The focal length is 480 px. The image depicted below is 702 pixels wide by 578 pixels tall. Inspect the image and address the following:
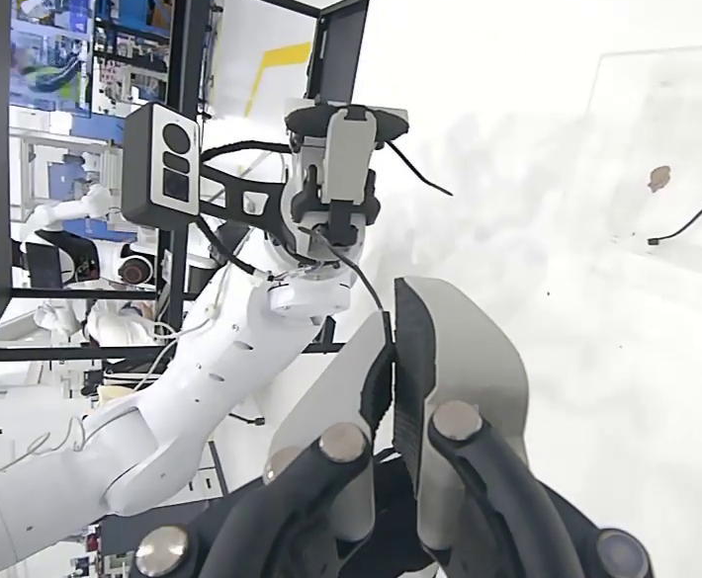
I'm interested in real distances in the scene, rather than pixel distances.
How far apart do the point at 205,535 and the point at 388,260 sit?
0.434 m

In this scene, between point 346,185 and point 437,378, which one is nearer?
point 437,378

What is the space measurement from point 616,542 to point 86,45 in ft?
13.815

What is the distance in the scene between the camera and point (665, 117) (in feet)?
0.764

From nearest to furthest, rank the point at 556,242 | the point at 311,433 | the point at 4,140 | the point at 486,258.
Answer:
the point at 311,433 < the point at 556,242 < the point at 486,258 < the point at 4,140

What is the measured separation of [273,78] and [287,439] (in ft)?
9.684

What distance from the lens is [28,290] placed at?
1110 millimetres

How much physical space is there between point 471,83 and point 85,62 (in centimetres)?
394.7

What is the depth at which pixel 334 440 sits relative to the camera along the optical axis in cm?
8.5

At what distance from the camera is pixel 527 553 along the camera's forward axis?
6.5cm

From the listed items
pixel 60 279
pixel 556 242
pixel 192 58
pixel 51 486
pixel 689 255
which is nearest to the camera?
pixel 689 255

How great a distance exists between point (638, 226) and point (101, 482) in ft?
1.707

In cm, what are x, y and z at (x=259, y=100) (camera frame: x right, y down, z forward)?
(-57.6, -116.8, 297.9)

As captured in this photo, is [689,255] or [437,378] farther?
[689,255]

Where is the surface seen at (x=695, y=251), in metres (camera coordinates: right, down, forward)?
(0.175, -0.019, 0.220)

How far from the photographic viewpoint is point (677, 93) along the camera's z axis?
0.226 m

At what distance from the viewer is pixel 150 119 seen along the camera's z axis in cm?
27.4

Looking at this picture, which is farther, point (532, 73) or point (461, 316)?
point (532, 73)

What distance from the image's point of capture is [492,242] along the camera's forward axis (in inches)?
14.13

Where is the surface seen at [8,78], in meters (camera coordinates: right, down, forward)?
(-0.677, -0.414, 0.968)

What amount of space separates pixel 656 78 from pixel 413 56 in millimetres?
274

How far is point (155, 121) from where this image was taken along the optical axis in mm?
276

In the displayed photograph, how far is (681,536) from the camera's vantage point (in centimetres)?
22.6
